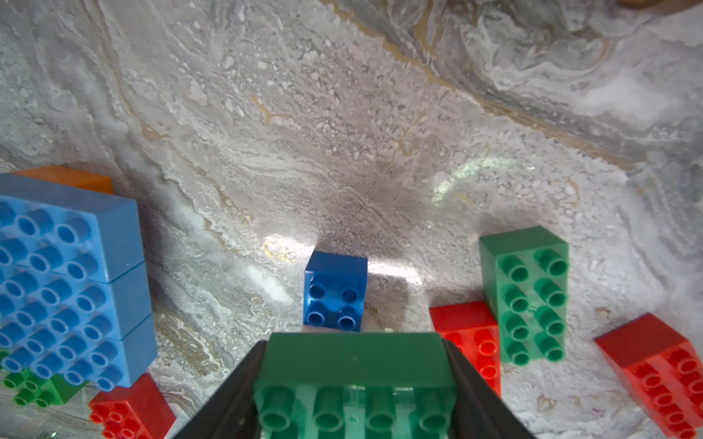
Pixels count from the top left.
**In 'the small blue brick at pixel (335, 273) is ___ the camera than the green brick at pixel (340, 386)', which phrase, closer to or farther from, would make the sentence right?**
Farther from.

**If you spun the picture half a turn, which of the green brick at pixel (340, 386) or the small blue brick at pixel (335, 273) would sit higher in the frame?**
The green brick.

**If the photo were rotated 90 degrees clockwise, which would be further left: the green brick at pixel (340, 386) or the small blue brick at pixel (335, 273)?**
The green brick.

